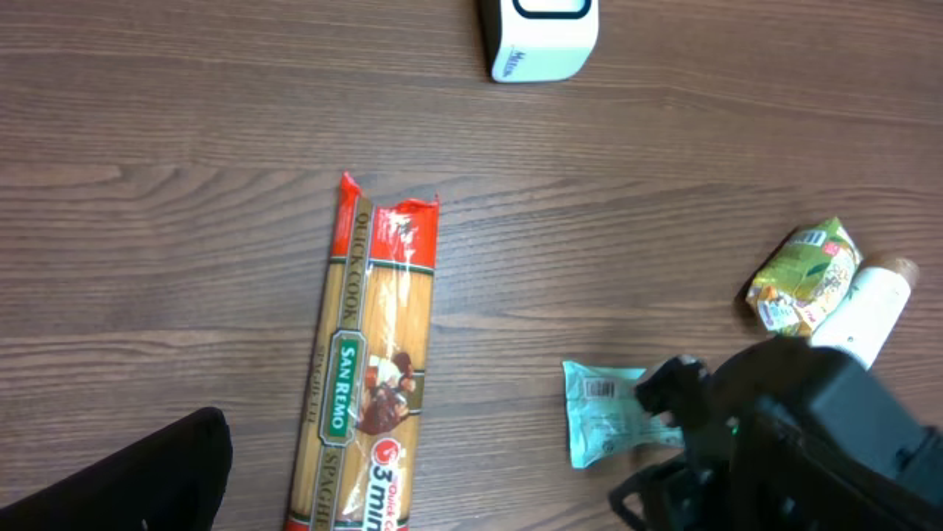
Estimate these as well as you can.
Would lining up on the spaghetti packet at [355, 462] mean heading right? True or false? false
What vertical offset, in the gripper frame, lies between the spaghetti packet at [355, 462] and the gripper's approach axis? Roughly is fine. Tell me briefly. Around 19 cm down, I think.
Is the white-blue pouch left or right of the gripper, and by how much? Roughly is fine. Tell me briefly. Around 12 cm to the right.
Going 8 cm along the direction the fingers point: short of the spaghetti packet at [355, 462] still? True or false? true
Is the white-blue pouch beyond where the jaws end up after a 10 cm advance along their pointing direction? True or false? true
